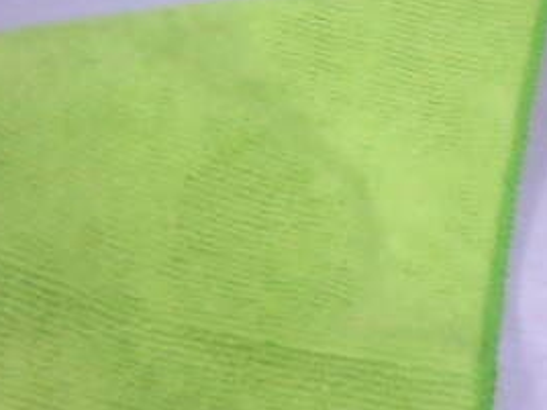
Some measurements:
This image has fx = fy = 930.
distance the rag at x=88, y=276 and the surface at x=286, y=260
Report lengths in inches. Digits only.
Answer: 1.7
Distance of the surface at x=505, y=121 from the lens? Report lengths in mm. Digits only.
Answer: 235
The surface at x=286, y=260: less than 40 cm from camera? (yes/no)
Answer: yes
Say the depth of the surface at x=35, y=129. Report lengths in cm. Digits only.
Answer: 22.6
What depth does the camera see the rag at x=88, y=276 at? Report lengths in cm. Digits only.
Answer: 21.2
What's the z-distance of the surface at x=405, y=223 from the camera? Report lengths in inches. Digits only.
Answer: 8.7
